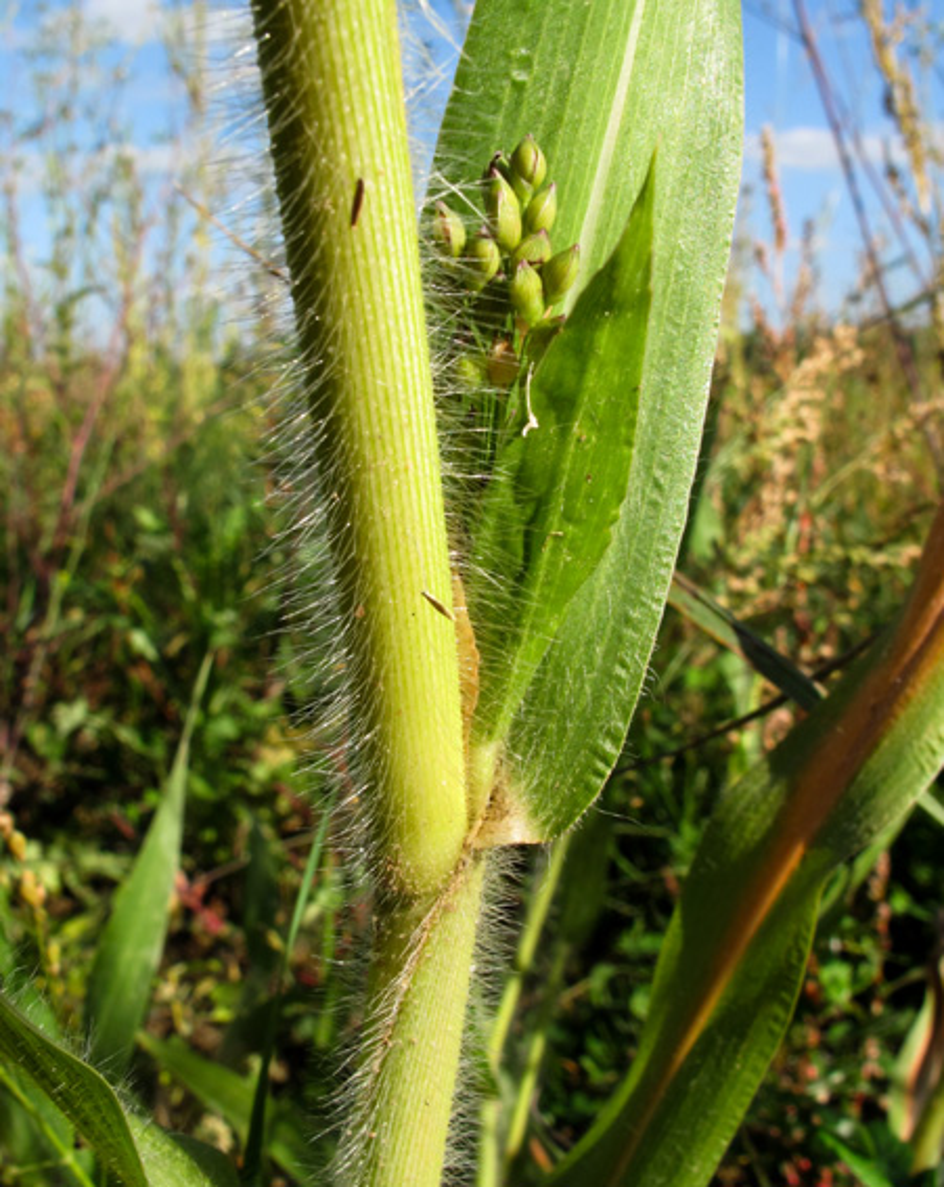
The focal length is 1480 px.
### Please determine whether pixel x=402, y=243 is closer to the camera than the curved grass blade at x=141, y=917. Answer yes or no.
Yes.

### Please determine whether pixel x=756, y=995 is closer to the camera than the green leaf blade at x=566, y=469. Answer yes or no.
No.

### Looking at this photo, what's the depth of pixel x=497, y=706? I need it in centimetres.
Its depth is about 16 centimetres.

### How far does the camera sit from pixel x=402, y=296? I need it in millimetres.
132 millimetres, roughly.

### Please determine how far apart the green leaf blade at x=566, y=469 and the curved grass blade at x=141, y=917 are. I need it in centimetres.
roughly 13 centimetres

